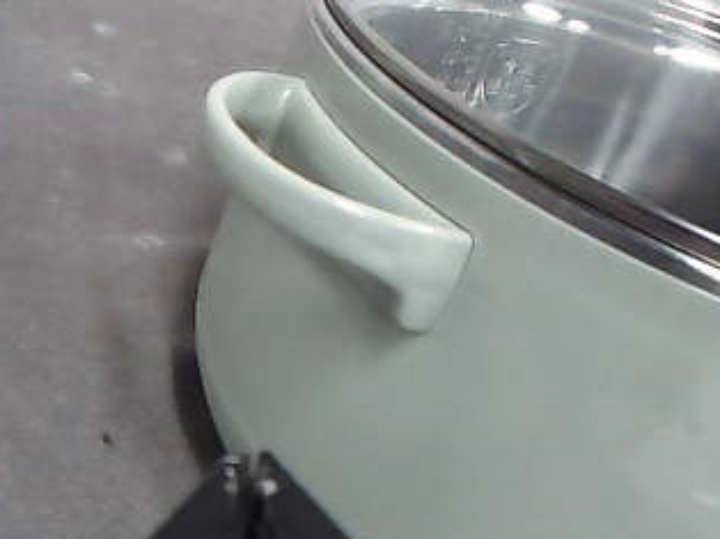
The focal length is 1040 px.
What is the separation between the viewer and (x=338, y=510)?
0.855ft

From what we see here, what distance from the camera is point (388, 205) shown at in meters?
0.228

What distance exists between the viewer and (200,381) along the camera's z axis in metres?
0.343

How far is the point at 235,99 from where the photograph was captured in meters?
0.243

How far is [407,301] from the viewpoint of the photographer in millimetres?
226

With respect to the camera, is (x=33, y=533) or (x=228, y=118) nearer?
(x=228, y=118)

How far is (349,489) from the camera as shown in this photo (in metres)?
0.257

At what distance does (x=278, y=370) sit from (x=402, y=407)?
4.3 centimetres

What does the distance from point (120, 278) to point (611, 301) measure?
21.6cm

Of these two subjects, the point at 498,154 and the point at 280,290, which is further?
the point at 280,290

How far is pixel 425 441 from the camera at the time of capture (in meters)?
0.239

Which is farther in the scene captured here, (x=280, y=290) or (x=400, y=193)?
(x=280, y=290)

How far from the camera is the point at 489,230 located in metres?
0.218

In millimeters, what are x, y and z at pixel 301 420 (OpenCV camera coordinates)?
(-15, 39, 265)

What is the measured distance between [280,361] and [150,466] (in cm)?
6.4

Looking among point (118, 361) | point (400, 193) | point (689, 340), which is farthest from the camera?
point (118, 361)

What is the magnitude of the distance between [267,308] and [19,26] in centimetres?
33.4

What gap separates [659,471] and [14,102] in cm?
34.9

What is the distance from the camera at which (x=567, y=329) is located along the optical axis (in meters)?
0.215

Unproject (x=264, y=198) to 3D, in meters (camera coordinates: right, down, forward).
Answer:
(-0.021, -0.015, 0.225)

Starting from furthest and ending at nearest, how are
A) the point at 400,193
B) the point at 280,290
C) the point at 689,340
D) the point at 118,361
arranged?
the point at 118,361 → the point at 280,290 → the point at 400,193 → the point at 689,340

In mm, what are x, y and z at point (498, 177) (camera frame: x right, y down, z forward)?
(28, -19, 217)

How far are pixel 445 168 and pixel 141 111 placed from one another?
308mm
